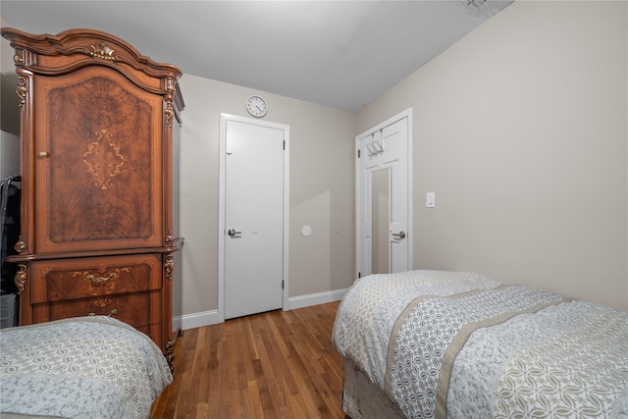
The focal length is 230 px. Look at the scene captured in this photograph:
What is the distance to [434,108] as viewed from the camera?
6.59ft

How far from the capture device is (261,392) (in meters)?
1.45

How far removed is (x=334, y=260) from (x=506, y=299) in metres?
2.04

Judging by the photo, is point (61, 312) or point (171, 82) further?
point (171, 82)

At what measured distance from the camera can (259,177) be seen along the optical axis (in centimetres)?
260

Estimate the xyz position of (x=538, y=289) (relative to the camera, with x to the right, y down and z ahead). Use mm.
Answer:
(1237, 444, 1268)

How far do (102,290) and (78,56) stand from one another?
1.42m

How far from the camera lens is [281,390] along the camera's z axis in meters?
1.48

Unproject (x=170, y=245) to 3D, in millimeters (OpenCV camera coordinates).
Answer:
(-995, 251, 1591)

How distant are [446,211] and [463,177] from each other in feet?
0.97

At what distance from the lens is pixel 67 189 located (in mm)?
1361

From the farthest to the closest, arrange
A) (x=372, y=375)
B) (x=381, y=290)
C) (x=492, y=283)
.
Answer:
(x=492, y=283) > (x=381, y=290) > (x=372, y=375)

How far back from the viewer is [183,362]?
174 cm

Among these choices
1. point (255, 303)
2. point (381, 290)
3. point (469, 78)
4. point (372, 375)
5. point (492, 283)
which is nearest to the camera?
point (372, 375)

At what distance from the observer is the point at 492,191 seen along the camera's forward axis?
1.60m

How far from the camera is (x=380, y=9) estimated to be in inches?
59.9

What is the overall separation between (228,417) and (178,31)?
260 centimetres

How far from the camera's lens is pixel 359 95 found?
8.79 ft

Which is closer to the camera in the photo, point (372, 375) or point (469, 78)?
point (372, 375)

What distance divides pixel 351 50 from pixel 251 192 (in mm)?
1660

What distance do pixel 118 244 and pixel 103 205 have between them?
0.26 metres

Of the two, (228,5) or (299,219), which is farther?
(299,219)

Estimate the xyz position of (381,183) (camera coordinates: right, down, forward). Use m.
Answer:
(0.77, -0.30, 2.63)
